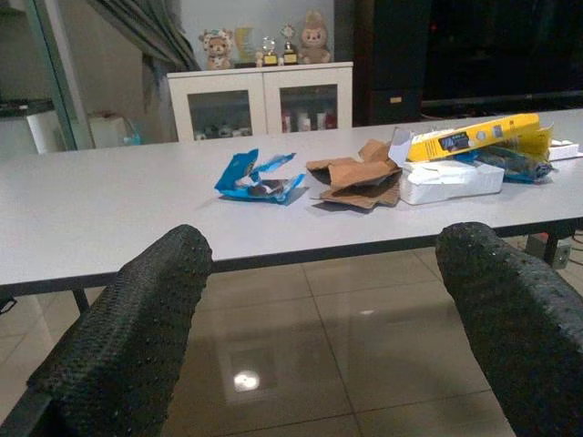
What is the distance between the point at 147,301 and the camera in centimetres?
6.7

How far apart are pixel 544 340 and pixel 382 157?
0.560m

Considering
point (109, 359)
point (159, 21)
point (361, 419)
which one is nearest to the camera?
point (109, 359)

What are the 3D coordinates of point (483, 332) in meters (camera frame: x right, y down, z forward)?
(0.041, 0.025, 0.081)

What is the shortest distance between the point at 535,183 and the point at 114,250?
1.913 feet

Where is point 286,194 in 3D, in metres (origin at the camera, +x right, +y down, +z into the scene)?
(-0.013, -0.034, 0.515)

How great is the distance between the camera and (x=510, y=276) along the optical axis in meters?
0.071

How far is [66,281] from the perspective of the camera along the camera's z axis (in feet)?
1.195

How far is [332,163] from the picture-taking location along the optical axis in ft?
2.236

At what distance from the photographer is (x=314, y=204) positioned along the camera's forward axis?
0.512 metres

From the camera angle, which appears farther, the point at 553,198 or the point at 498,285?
the point at 553,198

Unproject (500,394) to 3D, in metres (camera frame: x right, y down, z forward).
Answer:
(0.042, 0.036, 0.076)

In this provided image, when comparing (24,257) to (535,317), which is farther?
(24,257)

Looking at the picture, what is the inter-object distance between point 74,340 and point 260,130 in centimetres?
149.3

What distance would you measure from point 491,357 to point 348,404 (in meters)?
1.095

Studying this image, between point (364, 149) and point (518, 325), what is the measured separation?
608mm

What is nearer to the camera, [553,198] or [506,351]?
[506,351]

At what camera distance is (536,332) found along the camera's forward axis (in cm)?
6.4

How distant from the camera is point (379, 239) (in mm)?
406

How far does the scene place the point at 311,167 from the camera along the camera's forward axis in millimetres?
666

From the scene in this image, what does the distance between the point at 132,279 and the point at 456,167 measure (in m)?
0.541

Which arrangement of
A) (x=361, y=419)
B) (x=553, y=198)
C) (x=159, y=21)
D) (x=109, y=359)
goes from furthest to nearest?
1. (x=159, y=21)
2. (x=361, y=419)
3. (x=553, y=198)
4. (x=109, y=359)

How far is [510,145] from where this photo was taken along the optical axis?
54.4 cm
